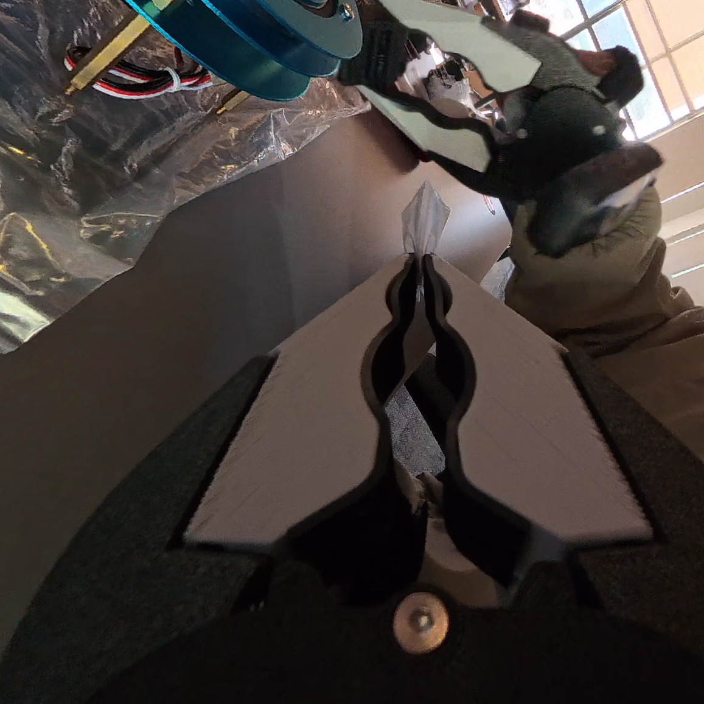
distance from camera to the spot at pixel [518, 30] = 23.8 cm
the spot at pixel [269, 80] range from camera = 16.6 cm
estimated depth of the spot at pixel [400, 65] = 29.3 cm
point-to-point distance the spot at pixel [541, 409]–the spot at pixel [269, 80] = 14.7 cm
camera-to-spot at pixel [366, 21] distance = 27.5 cm
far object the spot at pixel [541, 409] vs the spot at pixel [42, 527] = The spot at pixel [42, 527]
